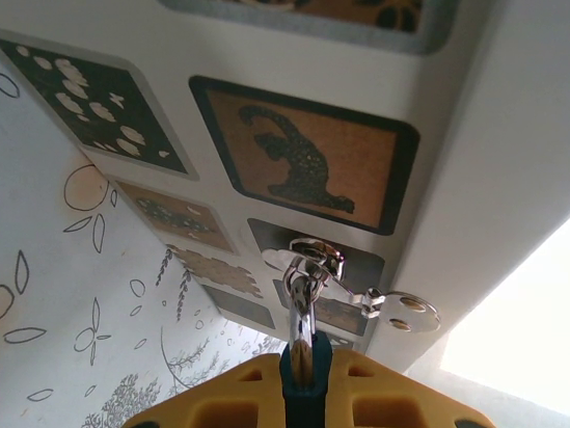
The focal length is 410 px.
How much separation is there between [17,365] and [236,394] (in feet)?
0.167

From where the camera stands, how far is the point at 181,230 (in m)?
0.112

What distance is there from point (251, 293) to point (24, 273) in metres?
0.071

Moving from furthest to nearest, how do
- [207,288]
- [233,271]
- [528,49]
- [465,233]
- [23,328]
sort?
[207,288] → [233,271] → [23,328] → [465,233] → [528,49]

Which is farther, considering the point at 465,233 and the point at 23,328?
the point at 23,328

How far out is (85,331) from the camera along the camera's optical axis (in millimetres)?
106

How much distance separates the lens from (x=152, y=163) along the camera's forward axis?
8.2cm

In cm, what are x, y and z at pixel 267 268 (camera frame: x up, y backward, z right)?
(-1.5, -11.0, -0.5)

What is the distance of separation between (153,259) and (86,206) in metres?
0.037

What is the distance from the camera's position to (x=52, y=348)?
0.316 feet

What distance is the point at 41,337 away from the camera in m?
0.092

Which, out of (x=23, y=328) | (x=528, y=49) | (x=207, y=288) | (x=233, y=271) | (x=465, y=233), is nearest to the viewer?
(x=528, y=49)

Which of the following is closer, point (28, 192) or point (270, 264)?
point (28, 192)

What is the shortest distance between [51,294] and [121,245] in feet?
0.074

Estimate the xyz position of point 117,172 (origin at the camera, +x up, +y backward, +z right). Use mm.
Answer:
(9, -92, -37)

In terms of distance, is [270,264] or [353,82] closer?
[353,82]

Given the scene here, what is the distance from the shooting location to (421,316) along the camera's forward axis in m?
0.091

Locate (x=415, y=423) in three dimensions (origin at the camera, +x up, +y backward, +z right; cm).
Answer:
(-3.4, -6.4, 2.1)

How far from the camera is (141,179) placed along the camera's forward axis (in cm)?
9.1

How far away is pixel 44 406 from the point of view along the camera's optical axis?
0.326 ft

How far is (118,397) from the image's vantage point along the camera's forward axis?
131 millimetres

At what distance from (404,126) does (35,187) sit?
0.228ft

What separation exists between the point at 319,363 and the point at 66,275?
6.0 cm
